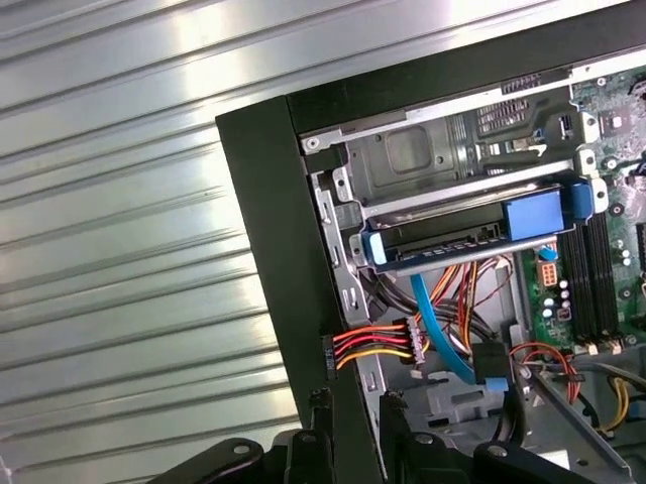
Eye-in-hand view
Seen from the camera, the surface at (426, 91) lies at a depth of 181 mm.
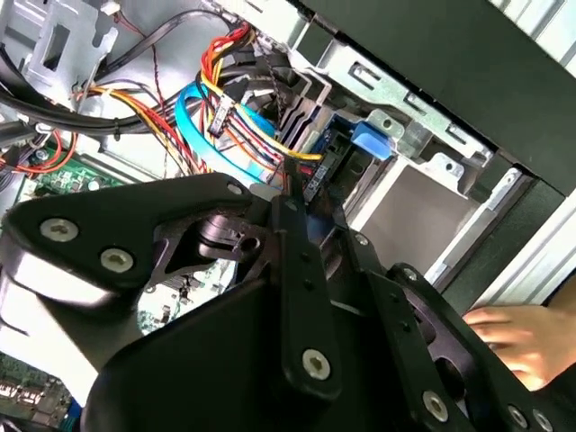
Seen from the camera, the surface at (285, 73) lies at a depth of 236 mm.
